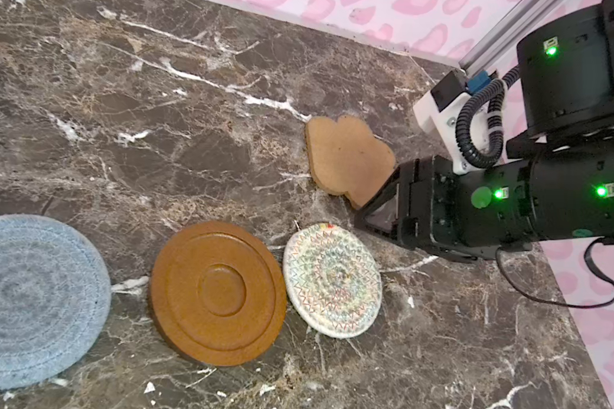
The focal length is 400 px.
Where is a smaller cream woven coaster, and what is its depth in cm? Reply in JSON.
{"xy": [333, 278], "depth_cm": 36.7}
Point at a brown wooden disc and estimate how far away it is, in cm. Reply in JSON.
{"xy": [217, 291], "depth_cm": 30.9}
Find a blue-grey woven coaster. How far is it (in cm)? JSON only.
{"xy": [5, 301], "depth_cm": 24.3}
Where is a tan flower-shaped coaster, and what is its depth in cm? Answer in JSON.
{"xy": [346, 163], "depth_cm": 43.2}
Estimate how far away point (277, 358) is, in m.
0.320
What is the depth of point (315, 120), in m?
0.433
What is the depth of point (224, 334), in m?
0.297
